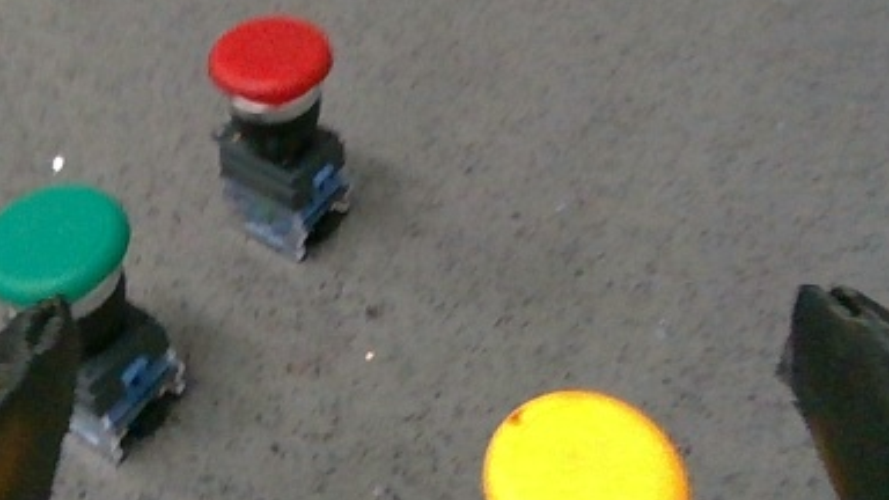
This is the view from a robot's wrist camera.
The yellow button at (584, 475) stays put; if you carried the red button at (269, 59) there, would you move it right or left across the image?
Right.
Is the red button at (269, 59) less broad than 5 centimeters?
Yep.
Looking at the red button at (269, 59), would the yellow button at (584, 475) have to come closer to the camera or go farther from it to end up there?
Farther.
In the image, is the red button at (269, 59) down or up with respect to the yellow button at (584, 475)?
Up.
